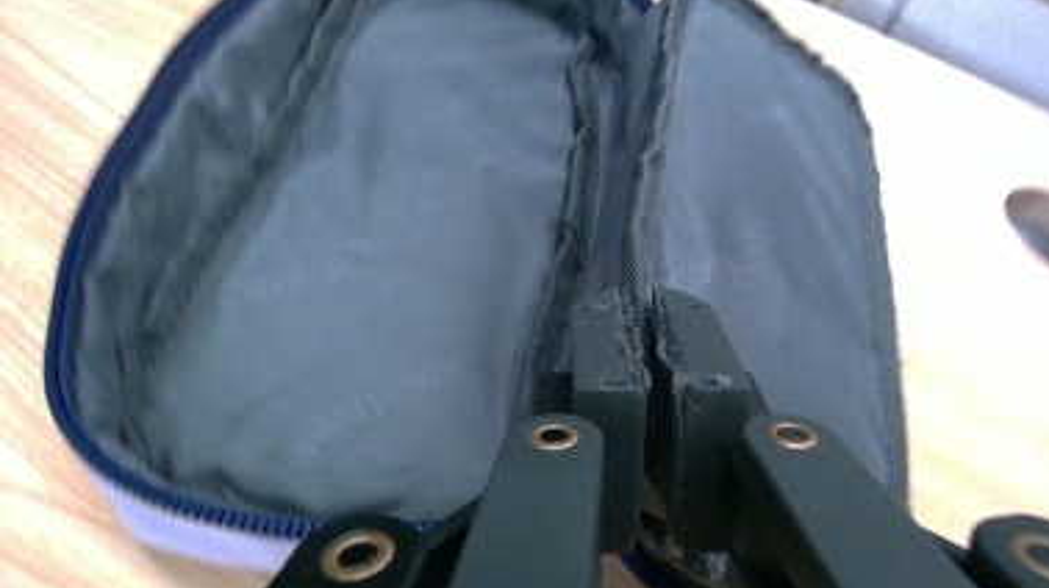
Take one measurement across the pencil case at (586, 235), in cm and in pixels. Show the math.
Physical size: about 22.5 cm
Opposite edges: (55, 292), (878, 205)
Apparent size = sqrt((878 - 55)^2 + (292 - 205)^2) = 828 px
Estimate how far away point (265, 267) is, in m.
0.165
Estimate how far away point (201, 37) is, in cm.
16.8
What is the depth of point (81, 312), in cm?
12.4
